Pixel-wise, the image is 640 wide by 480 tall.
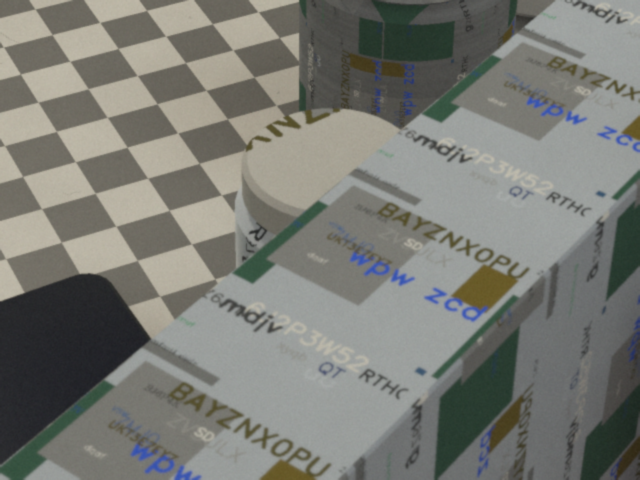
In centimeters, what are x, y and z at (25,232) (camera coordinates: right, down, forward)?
(-11.7, -0.3, 75.3)

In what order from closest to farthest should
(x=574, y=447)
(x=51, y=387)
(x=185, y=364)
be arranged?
1. (x=185, y=364)
2. (x=574, y=447)
3. (x=51, y=387)

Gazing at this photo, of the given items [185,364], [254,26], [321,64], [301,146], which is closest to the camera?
[185,364]

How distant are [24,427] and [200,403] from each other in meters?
0.281

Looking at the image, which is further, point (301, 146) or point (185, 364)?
point (301, 146)

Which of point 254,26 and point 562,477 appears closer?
point 562,477

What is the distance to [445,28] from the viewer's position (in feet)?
2.343

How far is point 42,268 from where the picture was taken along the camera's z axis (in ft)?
2.418

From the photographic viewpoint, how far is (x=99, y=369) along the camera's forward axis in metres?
0.683

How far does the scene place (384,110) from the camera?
73.8cm

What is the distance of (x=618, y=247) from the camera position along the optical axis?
0.456m

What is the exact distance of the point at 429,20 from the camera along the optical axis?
2.334 feet

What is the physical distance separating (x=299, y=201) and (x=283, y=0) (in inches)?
11.63

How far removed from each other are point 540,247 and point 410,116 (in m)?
0.312

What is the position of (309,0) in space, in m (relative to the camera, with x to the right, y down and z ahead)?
(-0.004, -0.092, 0.733)

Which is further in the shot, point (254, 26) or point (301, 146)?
point (254, 26)

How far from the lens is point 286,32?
861 millimetres

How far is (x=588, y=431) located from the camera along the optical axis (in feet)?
1.624

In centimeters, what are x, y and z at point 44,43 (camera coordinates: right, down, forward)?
(-12.4, -8.8, 85.3)

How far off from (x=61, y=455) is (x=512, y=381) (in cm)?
11.0

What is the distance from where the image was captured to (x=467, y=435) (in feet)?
1.391

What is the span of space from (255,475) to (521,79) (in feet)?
0.491

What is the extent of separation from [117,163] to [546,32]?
12.78 inches
